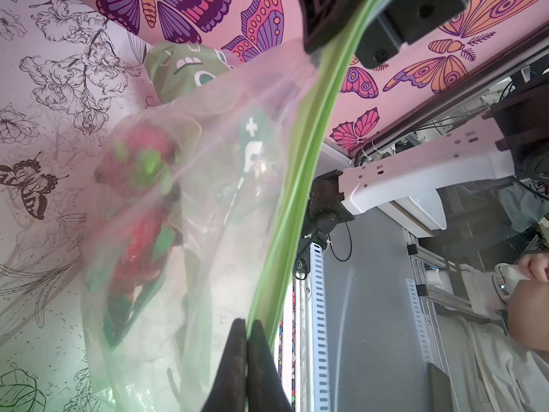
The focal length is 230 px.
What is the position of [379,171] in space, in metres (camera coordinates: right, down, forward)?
(0.159, -0.051, 0.378)

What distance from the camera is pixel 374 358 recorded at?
1.806 ft

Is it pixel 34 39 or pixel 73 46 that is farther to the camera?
pixel 73 46

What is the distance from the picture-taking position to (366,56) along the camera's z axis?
146 millimetres

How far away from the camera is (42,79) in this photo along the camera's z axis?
0.315 meters

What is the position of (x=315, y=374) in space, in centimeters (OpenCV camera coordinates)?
(7.1, 28.9, 43.9)

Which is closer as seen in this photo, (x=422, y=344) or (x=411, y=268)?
(x=422, y=344)

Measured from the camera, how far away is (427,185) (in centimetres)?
35.4

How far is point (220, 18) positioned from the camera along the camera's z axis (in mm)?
462

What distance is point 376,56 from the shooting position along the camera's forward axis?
0.477ft

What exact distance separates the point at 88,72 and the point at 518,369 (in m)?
1.408

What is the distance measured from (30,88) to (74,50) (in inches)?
4.19

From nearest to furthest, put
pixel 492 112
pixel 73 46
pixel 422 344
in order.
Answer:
pixel 492 112, pixel 73 46, pixel 422 344

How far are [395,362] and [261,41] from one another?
29.64 inches

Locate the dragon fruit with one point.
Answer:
(143, 160)

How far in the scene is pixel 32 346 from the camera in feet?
0.743

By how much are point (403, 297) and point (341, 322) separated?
0.924ft

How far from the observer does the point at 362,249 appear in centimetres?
66.0
